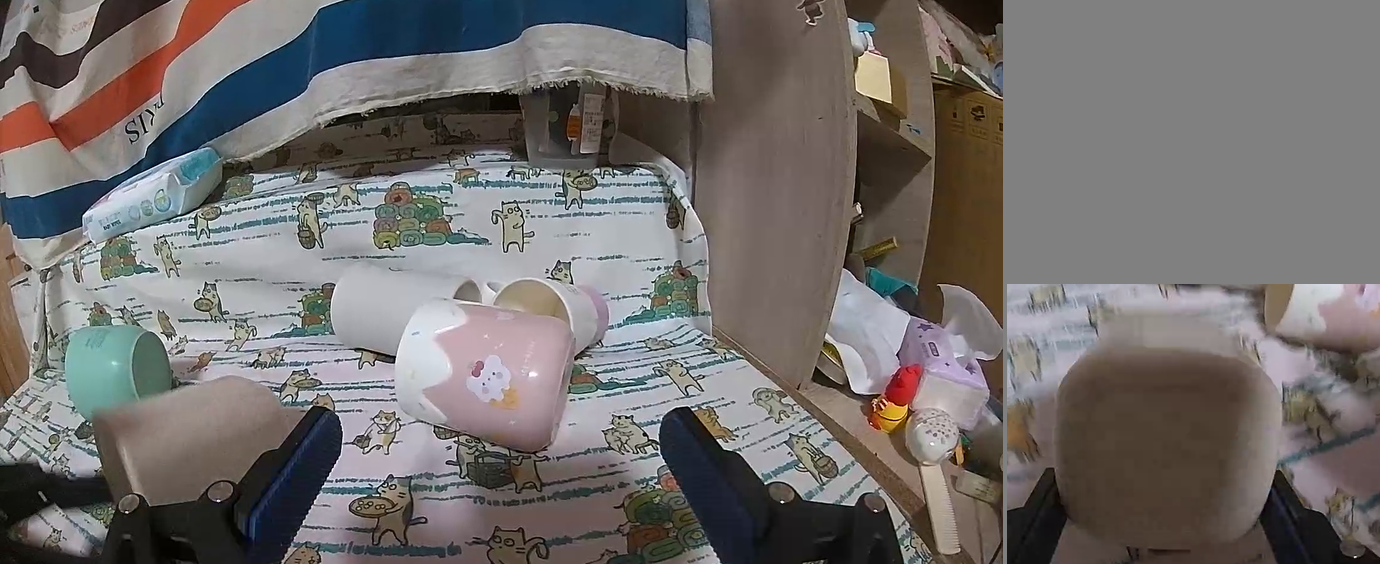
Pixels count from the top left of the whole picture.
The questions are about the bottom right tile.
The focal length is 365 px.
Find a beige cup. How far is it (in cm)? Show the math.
Location: (1166, 441)
Edge pixels: (1054, 423), (1281, 440)
Span in pixels = sqrt((1281 - 1054)^2 + (440 - 423)^2) = 228 px
True span: about 5.9 cm
Depth = focal length * true span / span in pixels = 365 * 5.9 / 228 = 9.4 cm
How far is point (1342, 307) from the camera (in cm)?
22.4
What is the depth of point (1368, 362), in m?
0.270
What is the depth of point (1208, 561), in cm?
15.2
